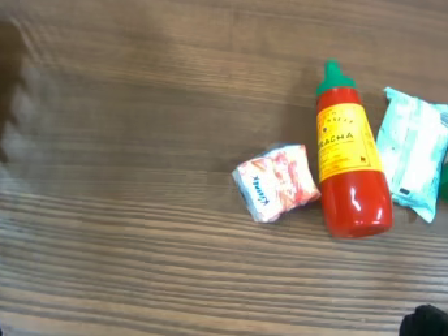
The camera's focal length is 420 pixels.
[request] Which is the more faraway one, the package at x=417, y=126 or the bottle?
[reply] The package
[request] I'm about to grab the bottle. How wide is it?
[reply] Around 48 mm
